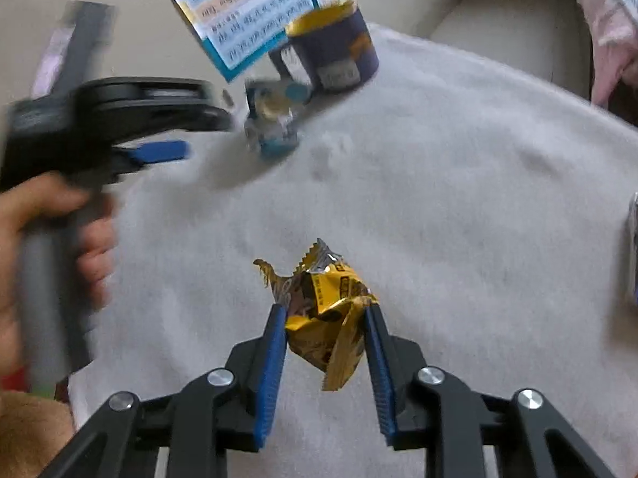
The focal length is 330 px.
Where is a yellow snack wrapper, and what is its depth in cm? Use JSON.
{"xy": [323, 297], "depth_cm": 12.5}
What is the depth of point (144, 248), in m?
0.313
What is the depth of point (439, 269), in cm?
18.1
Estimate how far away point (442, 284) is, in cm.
17.6
